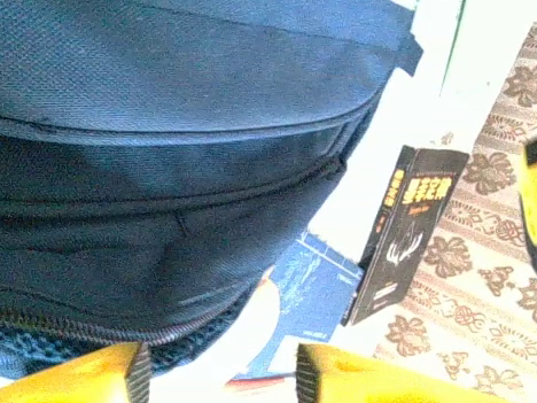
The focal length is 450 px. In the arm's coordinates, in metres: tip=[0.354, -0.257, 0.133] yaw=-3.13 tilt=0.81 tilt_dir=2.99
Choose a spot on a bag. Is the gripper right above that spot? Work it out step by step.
Bag: pixel (102, 116)
Where the gripper would land: (83, 252)
Offset right in the picture ≈ 0.013 m
Offset up in the picture ≈ 0.036 m
Picture right, in the arm's axes = (cos(yaw), sin(yaw)) = (cos(-3.13), sin(-3.13)) = (-1.000, -0.012)
Picture up, in the arm's axes = (-sin(yaw), cos(yaw)) = (0.012, -1.000)
Move = offset right × picture right + offset up × picture up = 0.013 × (-1.000, -0.012) + 0.036 × (0.012, -1.000) = (-0.013, -0.036) m
New position = tip + move = (0.354, -0.257) + (-0.013, -0.036) = (0.341, -0.293) m
Distance to move = √((-0.013)² + (-0.036)²) = 0.038 m
Lined up (within 0.02 m)? 0.038 ≥ 0.02, so no
